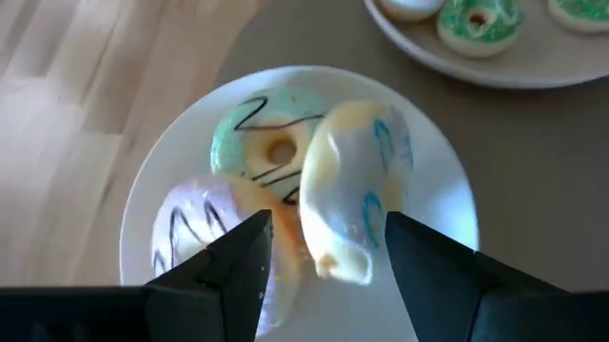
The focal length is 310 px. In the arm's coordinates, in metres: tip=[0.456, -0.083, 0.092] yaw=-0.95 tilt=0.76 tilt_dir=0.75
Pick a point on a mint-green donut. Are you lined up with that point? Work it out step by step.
Mint-green donut: pixel (267, 142)
Going straight down, the gripper lands at: (335, 228)
Gap right in the image ~ -0.038 m
Gap up in the image ~ 0.060 m
Image right, in the arm's axes = (cos(yaw), sin(yaw)) = (cos(-0.95), sin(-0.95)) = (0.582, -0.813)
Image up, in the arm's axes = (-sin(yaw), cos(yaw)) = (0.813, 0.582)
Move = gap right * image right + gap up * image up = -0.038 * (0.582, -0.813) + 0.060 * (0.813, 0.582) = (0.027, 0.066) m
Target = tip + move = (0.456, -0.083) + (0.027, 0.066) = (0.483, -0.017) m
Length of the move = sqrt(0.027**2 + 0.066**2) = 0.071 m
Lined up (within 0.02 m)? 0.071 >= 0.02, so no
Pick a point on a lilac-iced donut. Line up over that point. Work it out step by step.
Lilac-iced donut: pixel (191, 228)
Going straight down, the gripper lands at: (335, 228)
Gap right in the image ~ -0.066 m
Gap up in the image ~ 0.006 m
Image right, in the arm's axes = (cos(yaw), sin(yaw)) = (cos(-0.95), sin(-0.95)) = (0.582, -0.813)
Image up, in the arm's axes = (-sin(yaw), cos(yaw)) = (0.813, 0.582)
Move = gap right * image right + gap up * image up = -0.066 * (0.582, -0.813) + 0.006 * (0.813, 0.582) = (-0.034, 0.057) m
Target = tip + move = (0.456, -0.083) + (-0.034, 0.057) = (0.422, -0.026) m
Length of the move = sqrt((-0.034)**2 + 0.057**2) = 0.066 m
Lined up already (within 0.02 m)? 0.066 >= 0.02, so no
